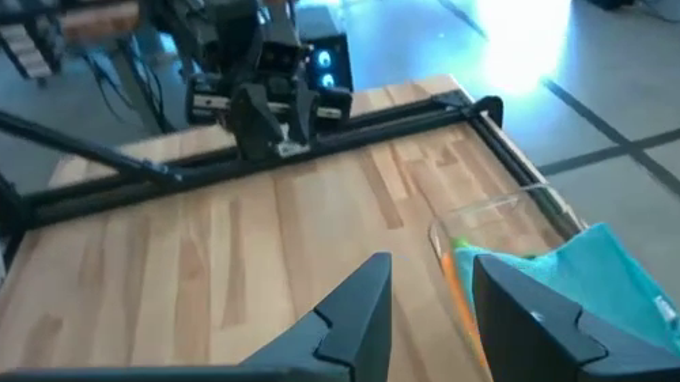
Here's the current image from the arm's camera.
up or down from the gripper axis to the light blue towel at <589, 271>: down
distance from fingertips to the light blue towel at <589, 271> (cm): 38.1
